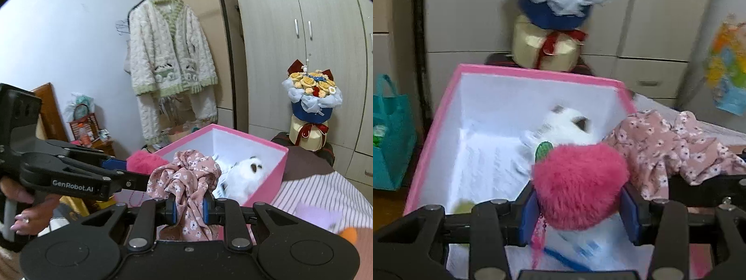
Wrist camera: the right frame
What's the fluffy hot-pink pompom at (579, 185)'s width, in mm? 42 millimetres
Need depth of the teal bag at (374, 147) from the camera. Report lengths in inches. 28 inches
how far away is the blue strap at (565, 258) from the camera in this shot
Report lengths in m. 0.26 metres
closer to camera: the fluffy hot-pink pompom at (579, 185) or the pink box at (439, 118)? the fluffy hot-pink pompom
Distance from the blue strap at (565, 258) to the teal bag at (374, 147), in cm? 70 centimetres
